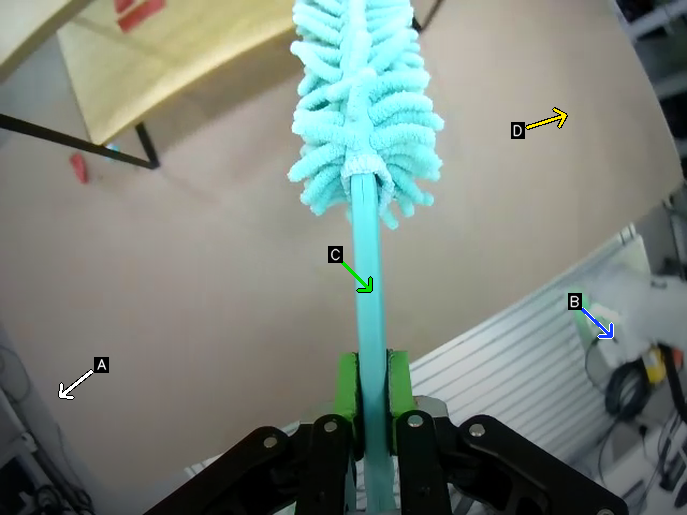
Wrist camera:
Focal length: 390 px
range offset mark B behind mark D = 147 mm.
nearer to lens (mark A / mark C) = Mark C.
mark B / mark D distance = 442 mm.
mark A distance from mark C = 635 mm.
